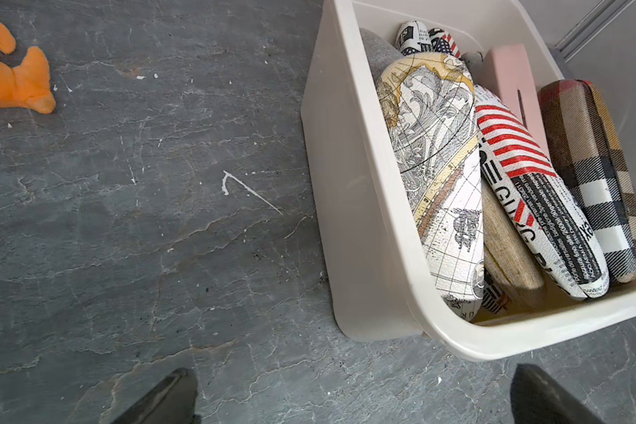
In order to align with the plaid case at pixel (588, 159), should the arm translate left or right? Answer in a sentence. The lateral correction needed for the plaid case at pixel (588, 159) is to the right.
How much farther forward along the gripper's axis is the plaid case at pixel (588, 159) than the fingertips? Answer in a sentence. Projected onto the approach axis, the distance from the fingertips to the plaid case at pixel (588, 159) comes to 0.171 m.
